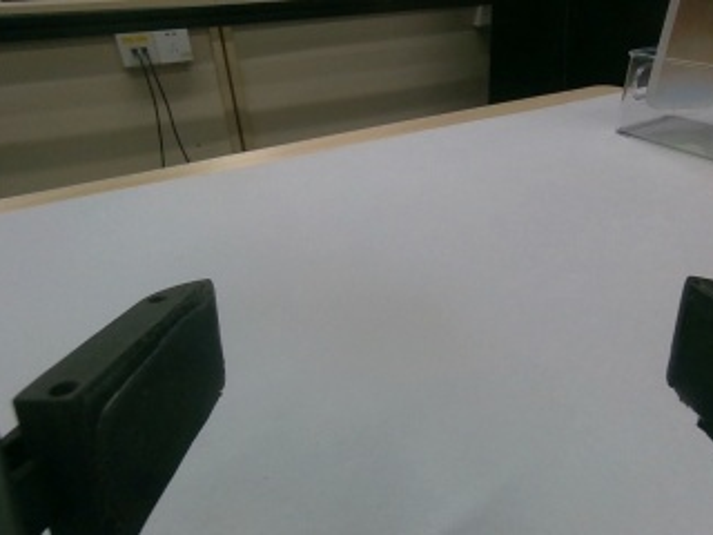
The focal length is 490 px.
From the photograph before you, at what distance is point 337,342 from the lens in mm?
226

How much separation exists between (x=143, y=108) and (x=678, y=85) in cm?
128.5

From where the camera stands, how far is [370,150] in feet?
1.421

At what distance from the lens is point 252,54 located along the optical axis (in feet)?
4.644

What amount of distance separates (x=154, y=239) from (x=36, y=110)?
3.808 feet

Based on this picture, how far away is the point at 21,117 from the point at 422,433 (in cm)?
138.1

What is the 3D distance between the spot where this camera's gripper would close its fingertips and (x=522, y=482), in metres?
0.089

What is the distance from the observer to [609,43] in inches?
47.05

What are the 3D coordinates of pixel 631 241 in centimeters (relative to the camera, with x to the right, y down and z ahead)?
(16.8, -1.6, 28.1)

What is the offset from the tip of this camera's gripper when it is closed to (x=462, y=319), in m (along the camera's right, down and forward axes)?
(0.032, 0.018, 0.120)

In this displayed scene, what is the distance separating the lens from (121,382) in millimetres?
65

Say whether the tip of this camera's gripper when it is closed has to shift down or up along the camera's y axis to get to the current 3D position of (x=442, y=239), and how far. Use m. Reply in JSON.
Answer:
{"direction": "up", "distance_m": 0.025}

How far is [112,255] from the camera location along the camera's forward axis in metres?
0.304

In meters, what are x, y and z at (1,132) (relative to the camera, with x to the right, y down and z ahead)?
(-0.833, -0.318, 1.207)

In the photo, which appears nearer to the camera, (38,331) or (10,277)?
(38,331)

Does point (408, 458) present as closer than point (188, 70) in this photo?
Yes

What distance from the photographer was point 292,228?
1.050 ft

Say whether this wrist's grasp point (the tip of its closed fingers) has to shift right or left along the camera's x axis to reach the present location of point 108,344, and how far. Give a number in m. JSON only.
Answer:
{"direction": "left", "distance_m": 0.054}

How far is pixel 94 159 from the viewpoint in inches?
52.16

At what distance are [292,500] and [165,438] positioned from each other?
0.103m

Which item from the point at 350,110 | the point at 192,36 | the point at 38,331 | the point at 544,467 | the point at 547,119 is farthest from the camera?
the point at 350,110

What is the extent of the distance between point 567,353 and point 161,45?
135.1cm

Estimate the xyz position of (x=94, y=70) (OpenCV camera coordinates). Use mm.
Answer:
(-637, -483, 1236)

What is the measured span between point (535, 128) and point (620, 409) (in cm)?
35.3

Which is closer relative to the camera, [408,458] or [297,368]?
[408,458]

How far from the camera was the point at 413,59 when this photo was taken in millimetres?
1666

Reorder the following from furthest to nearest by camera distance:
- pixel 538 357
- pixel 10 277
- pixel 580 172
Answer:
1. pixel 580 172
2. pixel 10 277
3. pixel 538 357
